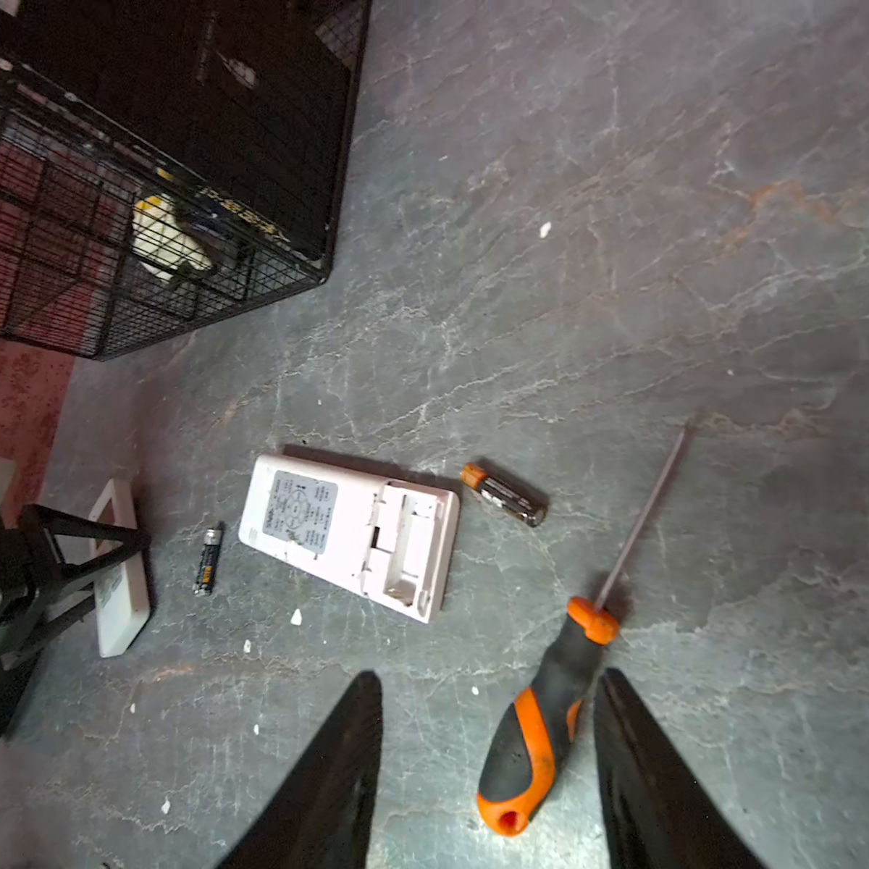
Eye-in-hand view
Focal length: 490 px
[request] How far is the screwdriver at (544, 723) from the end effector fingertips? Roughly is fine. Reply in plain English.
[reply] From the fingertips, the distance to the screwdriver at (544, 723) comes to 9 centimeters.
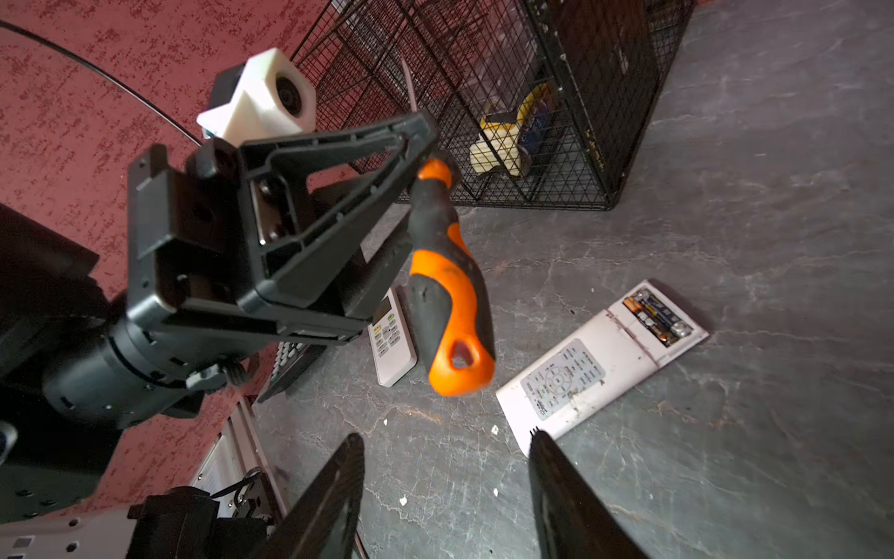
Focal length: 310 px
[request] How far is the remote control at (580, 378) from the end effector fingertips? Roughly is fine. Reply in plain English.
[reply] From the fingertips, the distance to the remote control at (580, 378) comes to 18 centimeters.
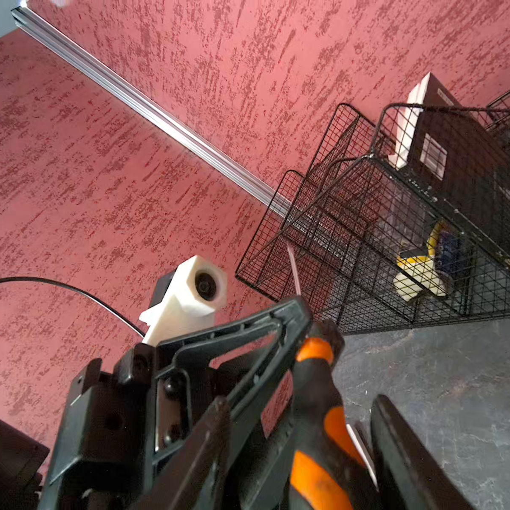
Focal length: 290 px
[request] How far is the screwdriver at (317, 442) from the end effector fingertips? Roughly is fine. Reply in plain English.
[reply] From the fingertips, the distance to the screwdriver at (317, 442) comes to 1 centimeter.
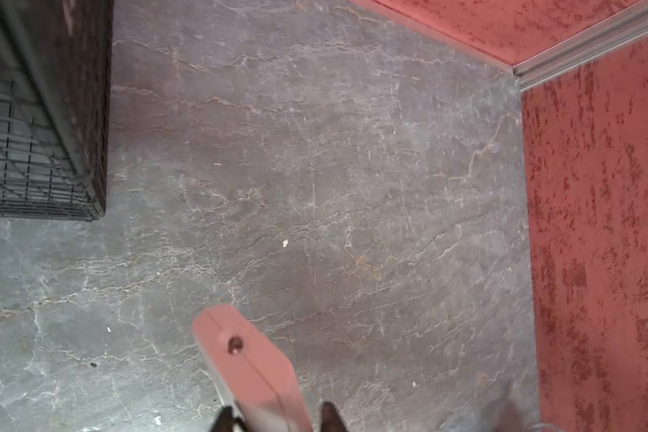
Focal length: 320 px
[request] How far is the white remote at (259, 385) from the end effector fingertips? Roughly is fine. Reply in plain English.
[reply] From the fingertips, the distance to the white remote at (259, 385) comes to 2 centimeters.
